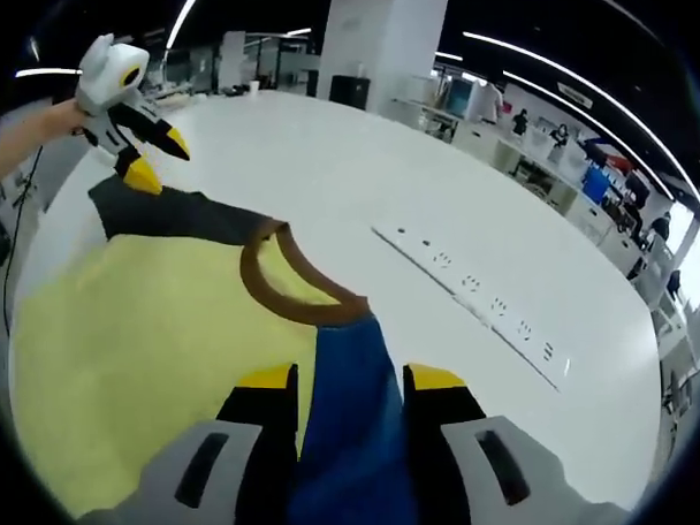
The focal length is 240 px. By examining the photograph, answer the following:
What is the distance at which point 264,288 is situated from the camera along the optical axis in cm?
19.9

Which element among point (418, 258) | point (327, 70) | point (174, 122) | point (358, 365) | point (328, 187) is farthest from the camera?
point (327, 70)

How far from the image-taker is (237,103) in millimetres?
859

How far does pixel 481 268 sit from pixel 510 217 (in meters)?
0.222

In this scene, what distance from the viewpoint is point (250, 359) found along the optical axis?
0.501ft

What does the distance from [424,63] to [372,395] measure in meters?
3.389

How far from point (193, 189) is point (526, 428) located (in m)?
0.495

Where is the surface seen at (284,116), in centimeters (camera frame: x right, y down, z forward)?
(-20.8, -46.3, 65.6)

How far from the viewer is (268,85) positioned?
485.6cm

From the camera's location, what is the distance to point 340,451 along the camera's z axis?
0.117m

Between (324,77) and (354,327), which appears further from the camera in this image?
(324,77)

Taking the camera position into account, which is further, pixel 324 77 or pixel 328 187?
pixel 324 77

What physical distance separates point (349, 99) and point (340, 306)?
8.524ft

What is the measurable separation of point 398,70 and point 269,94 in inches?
73.82

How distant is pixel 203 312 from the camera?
17.0 cm

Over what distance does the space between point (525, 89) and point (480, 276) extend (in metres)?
6.647

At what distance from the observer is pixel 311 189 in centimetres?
33.7

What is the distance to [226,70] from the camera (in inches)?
161.74

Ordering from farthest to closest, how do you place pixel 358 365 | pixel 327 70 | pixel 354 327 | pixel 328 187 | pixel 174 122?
pixel 327 70
pixel 174 122
pixel 328 187
pixel 354 327
pixel 358 365

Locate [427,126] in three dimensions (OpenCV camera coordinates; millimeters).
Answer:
(1113, -1957, 2977)

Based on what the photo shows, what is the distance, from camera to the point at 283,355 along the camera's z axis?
0.527 ft

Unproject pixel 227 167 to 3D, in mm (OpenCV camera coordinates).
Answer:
(-212, -164, 360)

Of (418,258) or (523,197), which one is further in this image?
(523,197)
